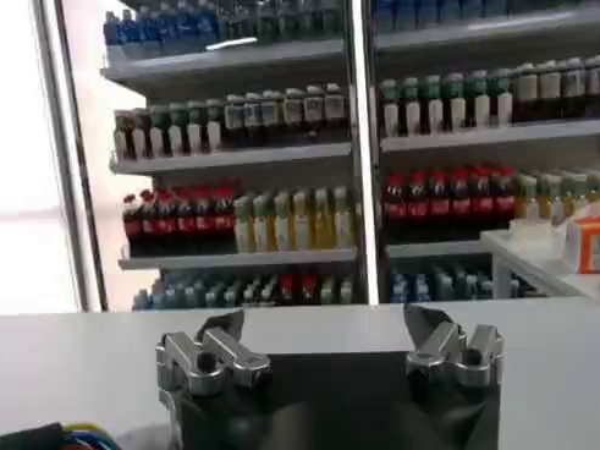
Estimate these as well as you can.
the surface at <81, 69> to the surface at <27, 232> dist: 0.96m
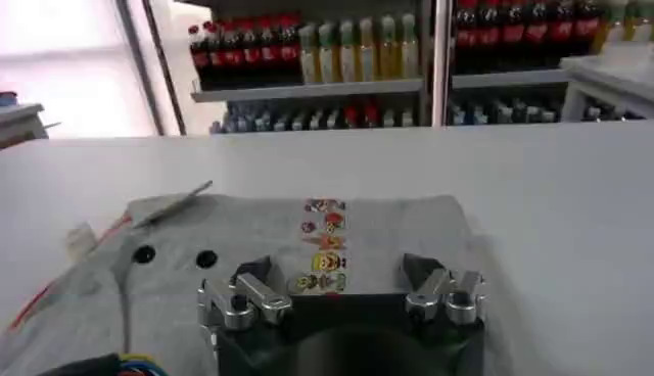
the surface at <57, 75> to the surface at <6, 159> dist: 2.04m
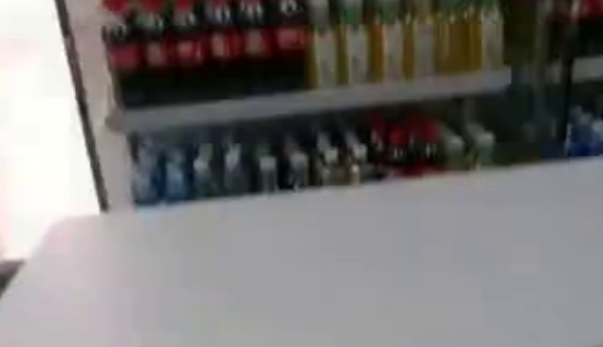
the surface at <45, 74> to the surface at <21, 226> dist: 0.53m
